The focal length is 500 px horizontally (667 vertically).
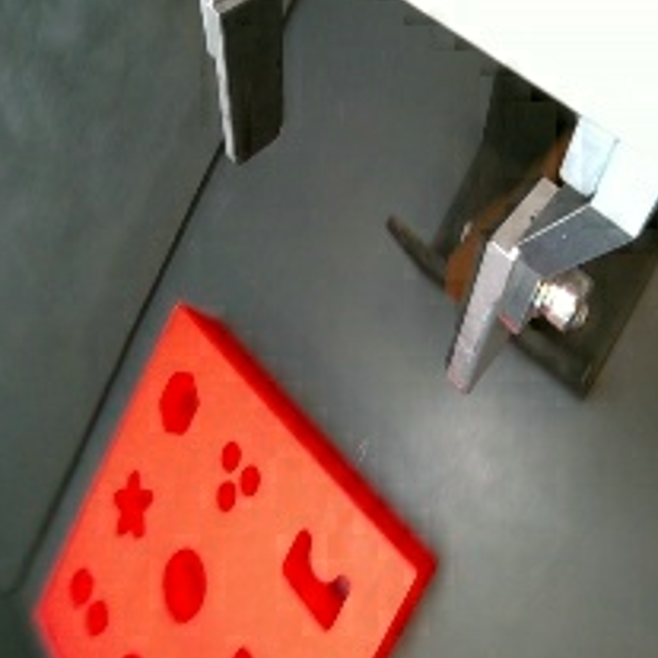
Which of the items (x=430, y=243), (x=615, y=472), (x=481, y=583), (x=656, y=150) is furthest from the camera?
(x=430, y=243)

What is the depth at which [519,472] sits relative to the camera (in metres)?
0.305

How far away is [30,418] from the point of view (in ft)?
1.483

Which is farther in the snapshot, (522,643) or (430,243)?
(430,243)

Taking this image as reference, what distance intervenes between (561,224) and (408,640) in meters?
0.278

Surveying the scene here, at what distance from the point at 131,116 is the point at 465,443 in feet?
1.100

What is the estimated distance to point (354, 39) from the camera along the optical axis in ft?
1.332

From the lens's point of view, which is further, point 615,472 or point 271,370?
point 271,370

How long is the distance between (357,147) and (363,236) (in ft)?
0.184

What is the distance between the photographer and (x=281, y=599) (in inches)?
12.06

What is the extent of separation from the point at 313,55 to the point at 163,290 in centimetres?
20.6

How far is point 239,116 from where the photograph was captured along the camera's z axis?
134mm

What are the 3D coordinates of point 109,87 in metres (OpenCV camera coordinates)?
(-0.184, -0.152, 0.411)

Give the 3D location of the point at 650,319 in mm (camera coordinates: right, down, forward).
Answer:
(184, -4, 286)

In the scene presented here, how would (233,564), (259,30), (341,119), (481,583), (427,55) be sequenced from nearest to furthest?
(259,30), (481,583), (233,564), (427,55), (341,119)

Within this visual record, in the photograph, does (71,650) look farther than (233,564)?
Yes

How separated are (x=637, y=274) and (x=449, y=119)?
146 millimetres

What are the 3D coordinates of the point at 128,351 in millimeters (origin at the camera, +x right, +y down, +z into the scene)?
(-190, 16, 466)

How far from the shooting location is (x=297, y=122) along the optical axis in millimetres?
419

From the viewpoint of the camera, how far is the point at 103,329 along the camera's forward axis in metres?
0.453

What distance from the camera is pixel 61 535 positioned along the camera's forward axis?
1.541 ft

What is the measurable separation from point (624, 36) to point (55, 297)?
46.6cm

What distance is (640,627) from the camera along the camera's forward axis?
0.876ft
